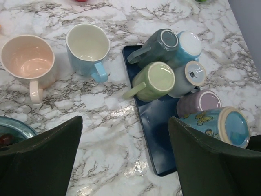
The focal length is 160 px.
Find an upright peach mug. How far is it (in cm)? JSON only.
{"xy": [26, 61], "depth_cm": 35.7}
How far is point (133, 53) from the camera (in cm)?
39.9
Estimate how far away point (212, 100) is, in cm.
41.1
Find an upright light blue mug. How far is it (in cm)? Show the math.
Location: (87, 45)
Edges: (85, 75), (89, 24)
Span in pixels = √((89 − 85)² + (75 − 24)²) = 51 px
Real span ≈ 11.1 cm
Distance from the camera = focal length × real span / span in pixels = 160 × 11.1 / 51 = 34.8 cm
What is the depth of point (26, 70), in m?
0.36
